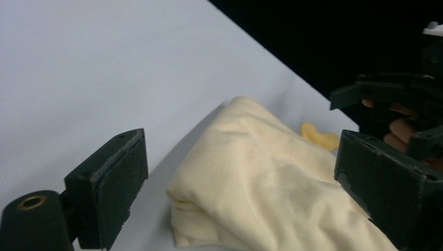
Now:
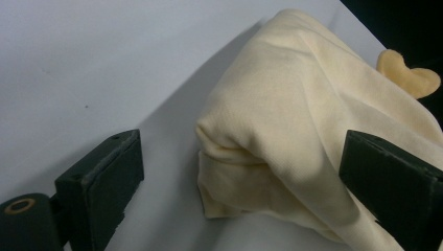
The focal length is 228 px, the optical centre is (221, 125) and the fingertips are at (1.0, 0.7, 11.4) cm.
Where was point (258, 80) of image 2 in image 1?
[203, 159]
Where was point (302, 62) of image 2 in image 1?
[238, 142]
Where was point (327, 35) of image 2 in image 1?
[264, 115]
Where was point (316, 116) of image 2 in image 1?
[244, 177]
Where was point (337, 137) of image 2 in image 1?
[260, 188]
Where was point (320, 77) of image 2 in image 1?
[251, 150]
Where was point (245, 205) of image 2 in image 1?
[201, 237]
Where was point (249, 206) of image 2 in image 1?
[204, 237]
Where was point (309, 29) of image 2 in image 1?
[250, 115]
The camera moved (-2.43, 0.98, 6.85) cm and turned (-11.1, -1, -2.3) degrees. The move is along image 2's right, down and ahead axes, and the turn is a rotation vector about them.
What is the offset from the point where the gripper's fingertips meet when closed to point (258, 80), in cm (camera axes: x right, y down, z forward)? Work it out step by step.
In image 1: (203, 159)
Lens distortion: small
Corrected for the turn = (203, 159) rotated by (11.1, 1, 2.3) degrees = (207, 114)
Shift in x = 207 - 258 = -51 px
Pixels from centre = 207 - 221 = -14 px
Depth = (focal length * move right - pixels from centre * move ahead) / shift = (228 * (-2.43) - (-14) * 6.85) / (-51) = (-554.04 - (-95.9)) / (-51) = -458.14 / (-51) = 9.0 cm
Right of the camera = (x - centre x) * depth / focal length = (258 - 221) * 9.0 / 228 = 1.5 cm
Down from the camera = (y - centre y) * depth / focal length = (80 - 125) * 9.0 / 228 = -1.8 cm
Offset = (right, down, depth) - fingertips = (1.5, -1.8, 9.0) - (1.0, 0.7, 11.4) = (0.5, -2.5, -2.4) cm
Between the fingers? no
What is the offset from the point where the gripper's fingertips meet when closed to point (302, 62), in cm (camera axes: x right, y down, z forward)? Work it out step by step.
In image 1: (238, 142)
Lens distortion: small
Corrected for the turn = (238, 142) rotated by (11.1, 1, 2.3) degrees = (242, 98)
Shift in x = 242 - 302 = -60 px
Pixels from centre = 242 - 221 = 21 px
Depth = (focal length * move right - pixels from centre * move ahead) / shift = (228 * (-2.43) - 21 * 6.85) / (-60) = (-554.04 - 143.85) / (-60) = -697.89 / (-60) = 11.6 cm
Right of the camera = (x - centre x) * depth / focal length = (302 - 221) * 11.6 / 228 = 4.1 cm
Down from the camera = (y - centre y) * depth / focal length = (62 - 125) * 11.6 / 228 = -3.2 cm
Offset = (right, down, depth) - fingertips = (4.1, -3.2, 11.6) - (1.0, 0.7, 11.4) = (3.1, -3.9, 0.2) cm
Between the fingers? no
